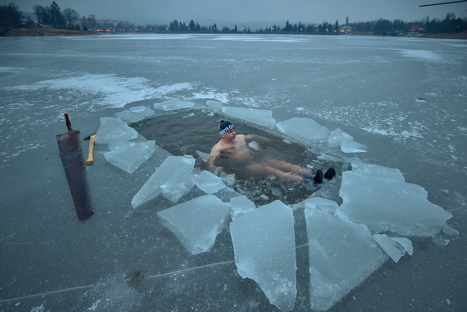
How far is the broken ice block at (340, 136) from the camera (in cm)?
271.7
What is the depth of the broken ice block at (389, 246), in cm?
140.8
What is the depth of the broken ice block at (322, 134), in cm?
277.3
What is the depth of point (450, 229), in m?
1.511
